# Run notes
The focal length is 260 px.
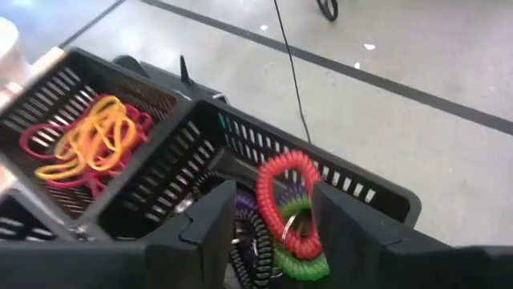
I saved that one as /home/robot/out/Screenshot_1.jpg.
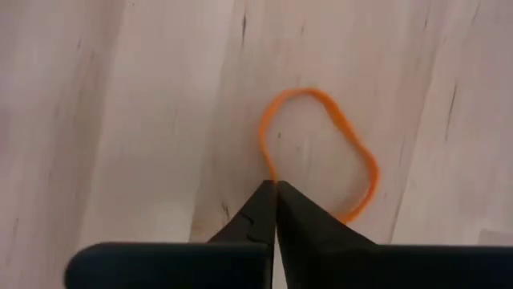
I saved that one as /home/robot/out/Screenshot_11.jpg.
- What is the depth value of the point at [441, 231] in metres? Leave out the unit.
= 0.122
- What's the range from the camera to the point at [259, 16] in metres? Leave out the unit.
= 0.103
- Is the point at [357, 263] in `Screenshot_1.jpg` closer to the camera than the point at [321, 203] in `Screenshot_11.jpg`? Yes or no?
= yes
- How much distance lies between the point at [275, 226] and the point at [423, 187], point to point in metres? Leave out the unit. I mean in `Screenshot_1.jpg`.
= 1.167
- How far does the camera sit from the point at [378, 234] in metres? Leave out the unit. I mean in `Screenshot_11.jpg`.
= 0.118
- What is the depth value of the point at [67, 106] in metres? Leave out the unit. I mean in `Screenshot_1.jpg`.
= 0.258
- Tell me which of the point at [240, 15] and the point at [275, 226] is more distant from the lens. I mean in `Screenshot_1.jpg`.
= point at [240, 15]
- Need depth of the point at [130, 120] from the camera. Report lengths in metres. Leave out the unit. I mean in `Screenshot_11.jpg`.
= 0.100
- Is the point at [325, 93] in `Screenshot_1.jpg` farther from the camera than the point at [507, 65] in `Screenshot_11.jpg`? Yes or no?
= yes
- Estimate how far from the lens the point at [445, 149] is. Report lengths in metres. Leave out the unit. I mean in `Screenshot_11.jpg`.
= 0.119
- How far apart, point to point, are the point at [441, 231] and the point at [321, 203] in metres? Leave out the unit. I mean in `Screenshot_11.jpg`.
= 0.062
